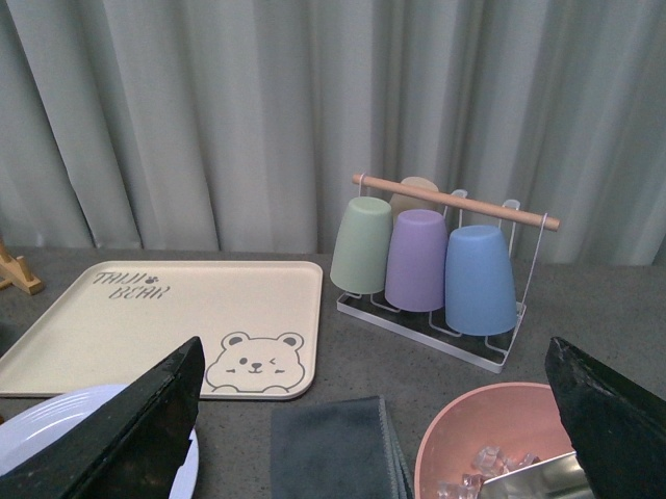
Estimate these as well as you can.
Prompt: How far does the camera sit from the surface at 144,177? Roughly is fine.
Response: 27 inches or so.

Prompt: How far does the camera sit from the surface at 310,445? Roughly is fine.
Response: 15 inches or so.

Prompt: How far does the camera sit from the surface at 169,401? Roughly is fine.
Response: 3 inches or so.

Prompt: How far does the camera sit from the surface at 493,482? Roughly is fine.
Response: 12 inches or so.

